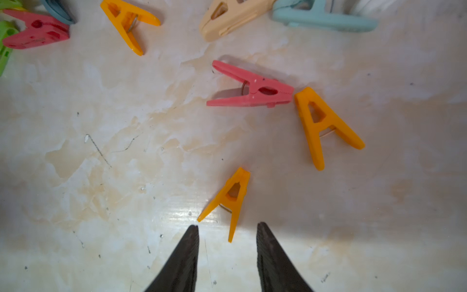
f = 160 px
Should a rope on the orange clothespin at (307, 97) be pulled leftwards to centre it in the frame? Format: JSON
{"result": "yes"}
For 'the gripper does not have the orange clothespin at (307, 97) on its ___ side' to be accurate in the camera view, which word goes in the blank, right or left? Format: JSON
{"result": "left"}
